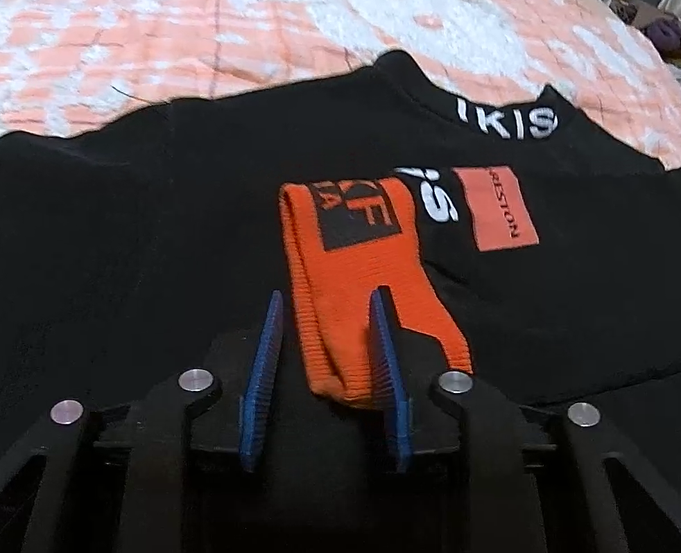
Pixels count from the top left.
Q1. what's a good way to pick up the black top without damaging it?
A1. pinch a fold of fabric gently

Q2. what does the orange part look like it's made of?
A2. it looks like a stretchy ribbed knit fabric.

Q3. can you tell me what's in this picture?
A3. a gripper with blue-lined fingers is reaching toward the orange cuff of a black top with white lettering on its collar, laid out on a pink and white patterned cloth.

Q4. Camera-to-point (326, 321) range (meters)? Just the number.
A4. 0.141

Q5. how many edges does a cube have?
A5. twelve edges

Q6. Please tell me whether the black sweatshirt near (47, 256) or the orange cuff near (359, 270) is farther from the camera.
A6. orange cuff

